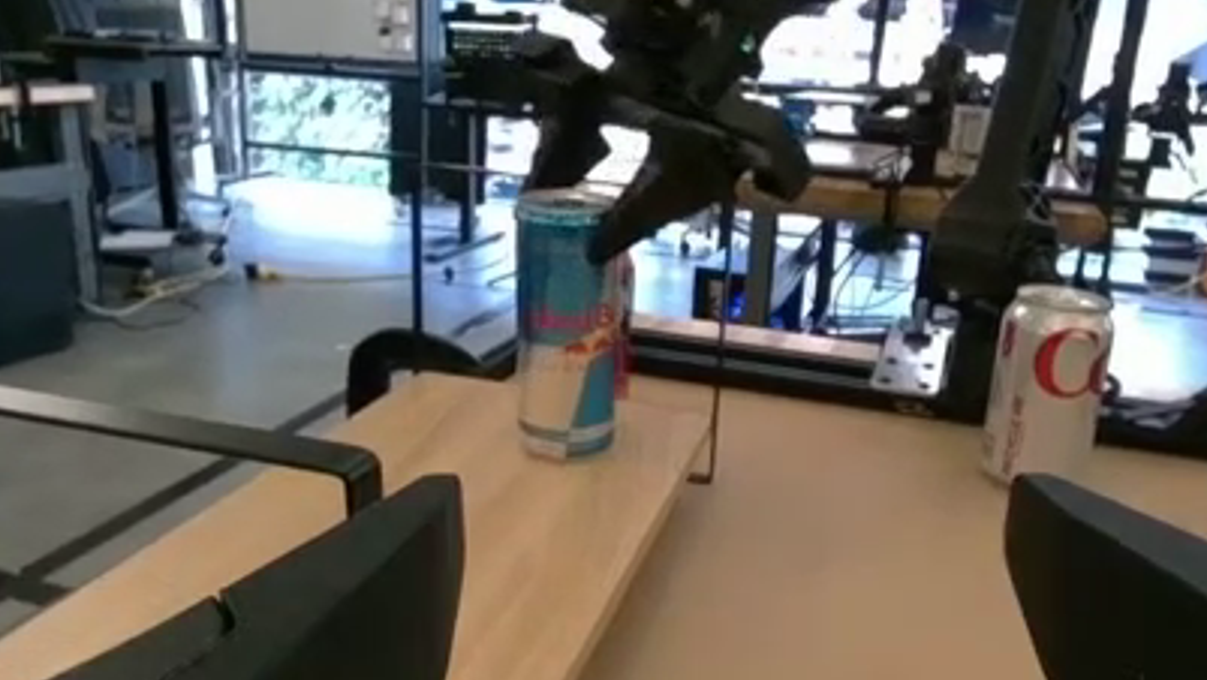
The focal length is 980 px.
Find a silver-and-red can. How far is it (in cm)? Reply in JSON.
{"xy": [1054, 329], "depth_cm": 58.1}
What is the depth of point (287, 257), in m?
3.272
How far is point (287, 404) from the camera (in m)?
2.185
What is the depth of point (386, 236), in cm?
341.7
